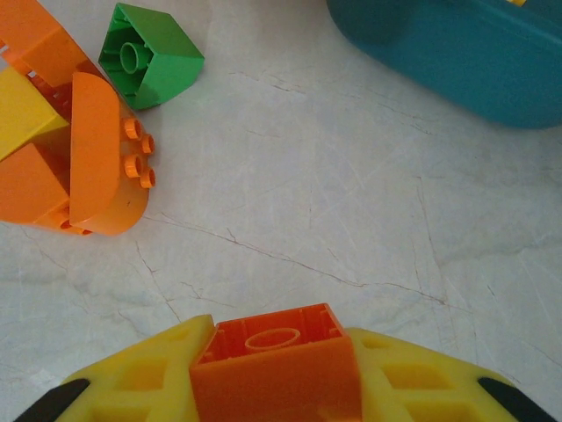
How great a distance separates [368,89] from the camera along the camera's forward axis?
0.569 feet

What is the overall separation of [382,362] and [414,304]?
0.306ft

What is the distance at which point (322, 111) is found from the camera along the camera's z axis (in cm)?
17.1

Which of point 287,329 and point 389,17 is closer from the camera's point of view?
point 287,329

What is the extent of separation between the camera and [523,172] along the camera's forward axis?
16.5 cm

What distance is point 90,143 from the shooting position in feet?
0.44

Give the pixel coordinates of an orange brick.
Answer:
[272, 351]

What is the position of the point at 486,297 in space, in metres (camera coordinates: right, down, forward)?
(0.094, 0.038, 0.153)

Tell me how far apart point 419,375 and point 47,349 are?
15.2cm

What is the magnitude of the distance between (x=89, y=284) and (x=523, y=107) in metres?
0.20

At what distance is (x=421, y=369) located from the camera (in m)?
0.07

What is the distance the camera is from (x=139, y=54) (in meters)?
0.15

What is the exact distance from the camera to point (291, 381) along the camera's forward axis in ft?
0.20

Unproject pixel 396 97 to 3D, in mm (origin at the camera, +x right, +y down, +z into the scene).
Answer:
(60, -58, 173)

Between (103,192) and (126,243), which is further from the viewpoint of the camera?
(126,243)

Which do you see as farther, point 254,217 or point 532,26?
point 254,217

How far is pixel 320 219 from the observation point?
0.16m
